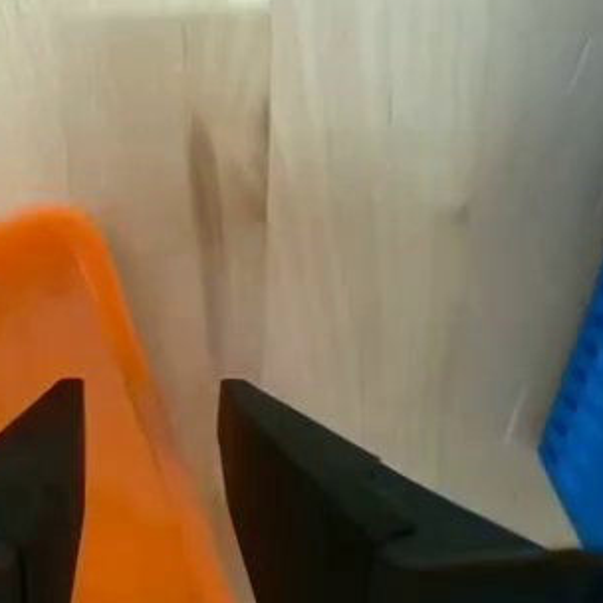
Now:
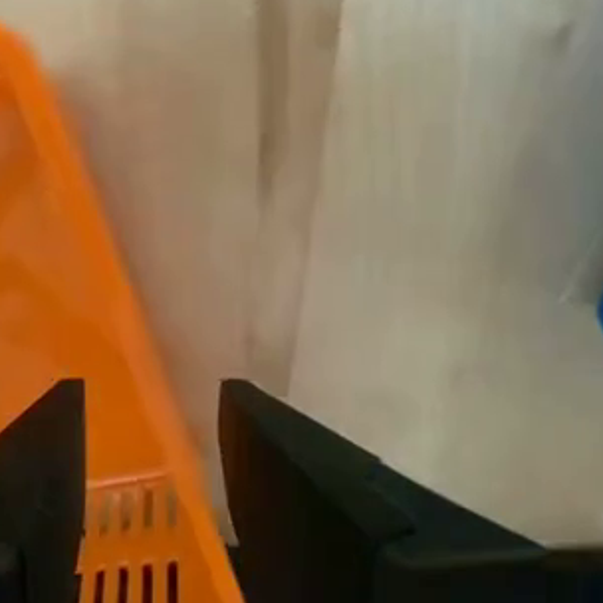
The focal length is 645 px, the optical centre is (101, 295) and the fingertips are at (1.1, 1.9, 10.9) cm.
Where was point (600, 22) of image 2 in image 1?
[493, 201]
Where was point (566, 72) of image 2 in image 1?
[472, 241]
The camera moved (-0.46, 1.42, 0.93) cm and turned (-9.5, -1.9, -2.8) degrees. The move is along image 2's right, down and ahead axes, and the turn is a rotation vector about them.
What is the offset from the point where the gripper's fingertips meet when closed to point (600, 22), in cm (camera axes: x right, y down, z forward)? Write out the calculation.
Match in image 1: (493, 201)
Lens distortion: small
With the camera's turn undone = (493, 201) rotated by (9.5, 1.9, 2.8) degrees = (545, 106)
Parallax in y = 106 − 22 = 84 px
Pixels from centre = 106 − 295 = -189 px
Depth = (focal length × move down − pixels from centre × move ahead) ÷ parallax = (645 × 1.42 − (-189) × 0.93) ÷ 84 = (915.9 − (-175.77)) ÷ 84 = 1091.67 ÷ 84 = 13.0 cm
Right of the camera ≈ 10.2 cm
Down from the camera ≈ -5.6 cm
From the fingertips = (right, down, depth) − fingertips = (10.2, -5.6, 13.0) − (1.1, 1.9, 10.9) = (9.1, -7.5, 2.1) cm
Between the fingers? no
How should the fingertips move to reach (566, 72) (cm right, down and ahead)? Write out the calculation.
Match in image 1: (472, 241)
Lens distortion: small
With the camera's turn undone = (472, 241) rotated by (9.5, 1.9, 2.8) degrees = (516, 148)
Parallax in y = 148 − 72 = 76 px
Pixels from centre = 148 − 295 = -147 px
Depth = (focal length × move down − pixels from centre × move ahead) ÷ parallax = (645 × 1.42 − (-147) × 0.93) ÷ 76 = (915.9 − (-136.71)) ÷ 76 = 1052.61 ÷ 76 = 13.9 cm
Right of the camera ≈ 10.2 cm
Down from the camera ≈ -4.8 cm
From the fingertips = (right, down, depth) − fingertips = (10.2, -4.8, 13.9) − (1.1, 1.9, 10.9) = (9.1, -6.7, 3.0) cm
Between the fingers? no
